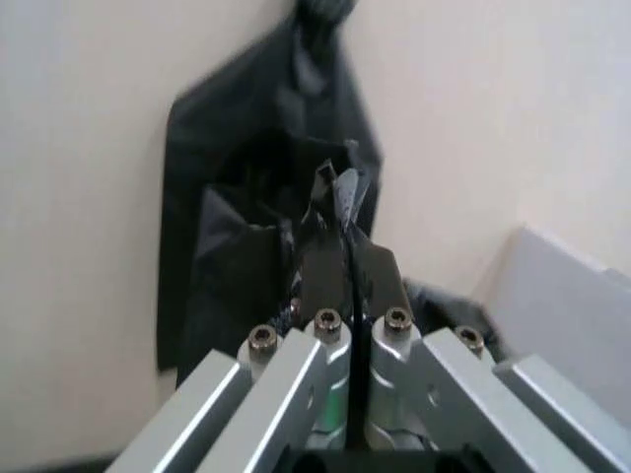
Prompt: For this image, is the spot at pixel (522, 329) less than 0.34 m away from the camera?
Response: No.

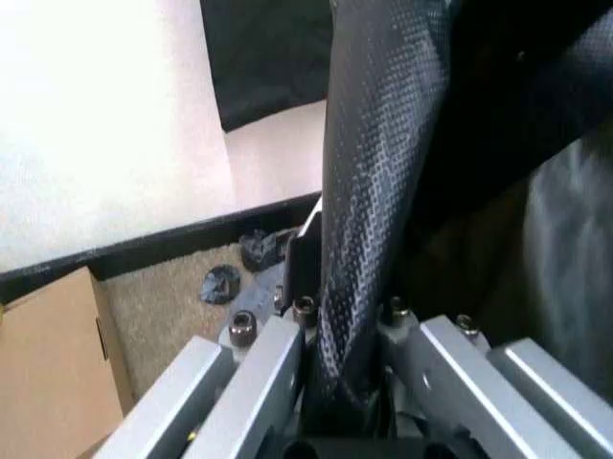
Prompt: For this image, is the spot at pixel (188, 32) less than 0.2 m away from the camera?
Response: No.

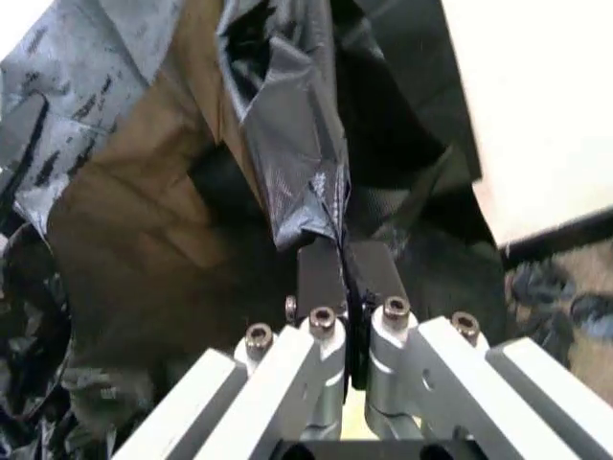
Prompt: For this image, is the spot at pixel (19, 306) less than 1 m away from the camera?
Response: Yes.

